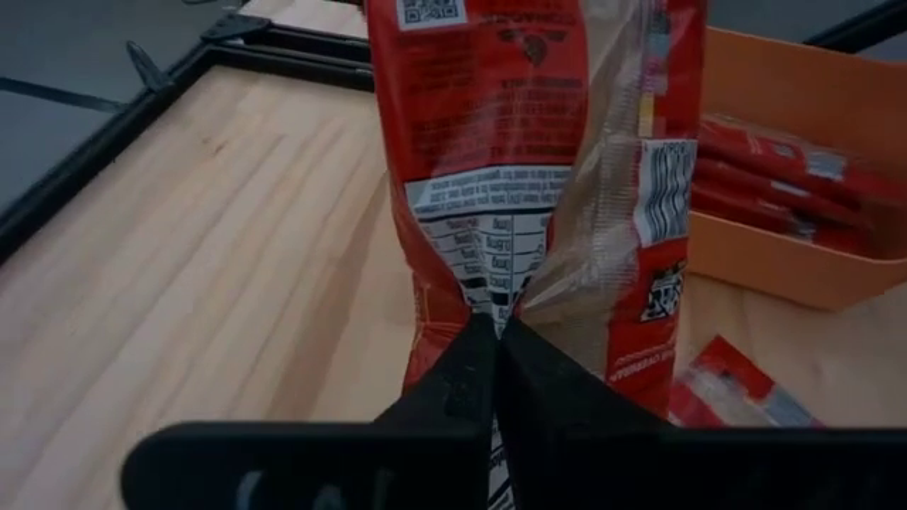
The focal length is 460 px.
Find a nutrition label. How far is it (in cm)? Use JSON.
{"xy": [479, 207], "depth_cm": 10.4}
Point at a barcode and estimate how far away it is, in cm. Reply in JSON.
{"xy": [669, 155], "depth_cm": 11.7}
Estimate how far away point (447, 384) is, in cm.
7.0
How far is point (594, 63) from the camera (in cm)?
10.7
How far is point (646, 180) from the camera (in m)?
0.116
